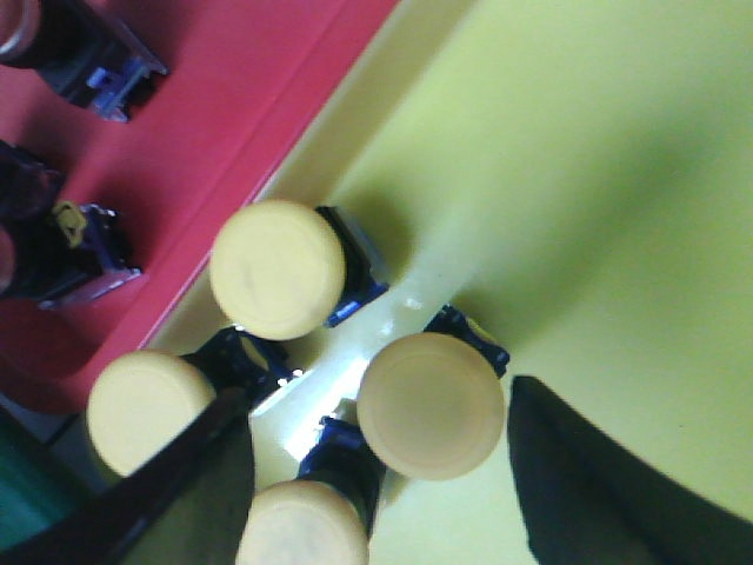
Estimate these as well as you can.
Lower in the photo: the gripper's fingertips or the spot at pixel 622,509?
The spot at pixel 622,509.
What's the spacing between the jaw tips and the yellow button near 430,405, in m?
0.030 metres.
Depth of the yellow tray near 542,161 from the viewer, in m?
0.212 metres.
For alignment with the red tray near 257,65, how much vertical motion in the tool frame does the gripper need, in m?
Up 0.066 metres.
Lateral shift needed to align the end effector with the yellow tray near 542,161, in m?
Right 0.061 metres.
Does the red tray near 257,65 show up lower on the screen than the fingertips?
No.
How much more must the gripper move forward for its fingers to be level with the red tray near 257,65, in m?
0.148 metres.
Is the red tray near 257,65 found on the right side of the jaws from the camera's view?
No.
